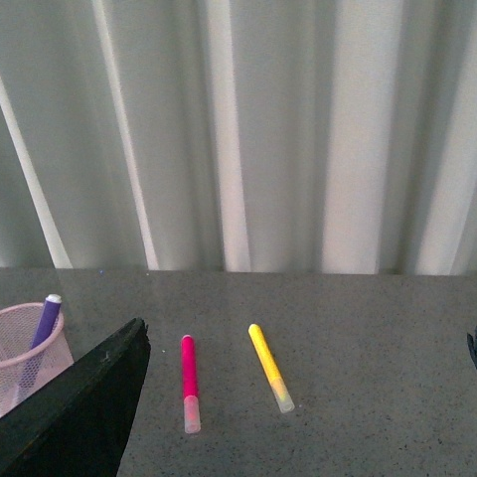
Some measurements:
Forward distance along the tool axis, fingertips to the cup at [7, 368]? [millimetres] Approximately 172 millimetres.
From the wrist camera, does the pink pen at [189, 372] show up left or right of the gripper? My answer: left.
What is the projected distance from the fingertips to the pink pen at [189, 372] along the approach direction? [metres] I'd say 0.243 metres.
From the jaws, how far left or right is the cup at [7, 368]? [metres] Best guess: 0.246 metres left.
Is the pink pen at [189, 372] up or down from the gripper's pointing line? You'd move down.
